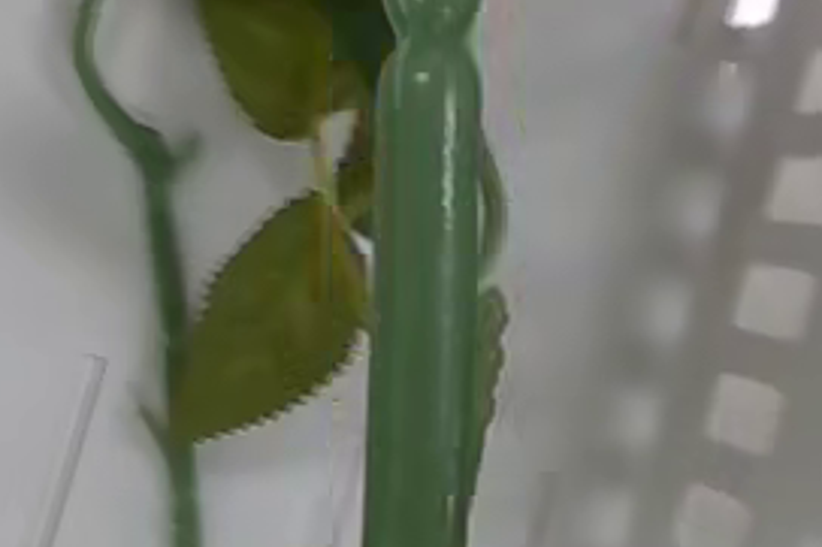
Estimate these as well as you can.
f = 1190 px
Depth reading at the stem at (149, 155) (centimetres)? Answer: About 24.9cm.
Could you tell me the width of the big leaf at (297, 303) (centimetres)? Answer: About 2.8cm.
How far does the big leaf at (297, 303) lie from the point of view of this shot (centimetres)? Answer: About 22.7cm.
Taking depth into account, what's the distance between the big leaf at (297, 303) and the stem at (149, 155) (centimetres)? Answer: About 4.8cm.
